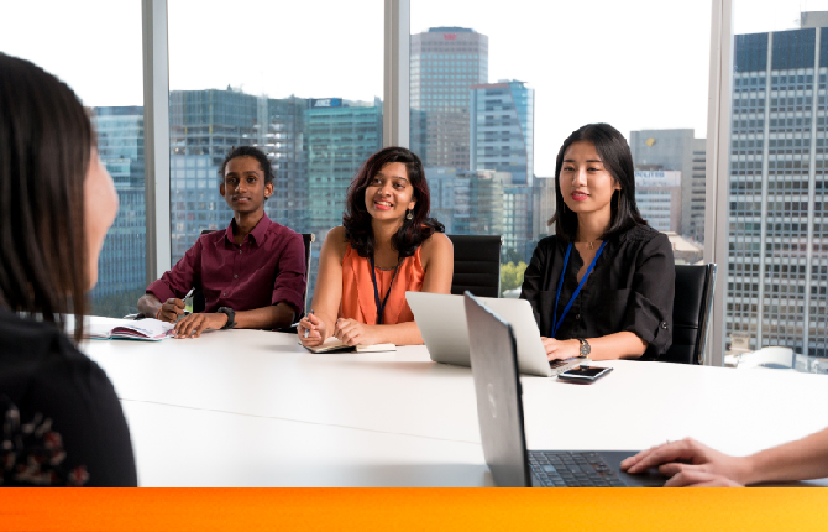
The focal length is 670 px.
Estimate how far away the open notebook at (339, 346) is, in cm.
219.7
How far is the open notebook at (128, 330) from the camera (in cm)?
241.4
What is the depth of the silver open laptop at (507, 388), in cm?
96.9
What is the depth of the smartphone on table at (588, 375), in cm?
181.1
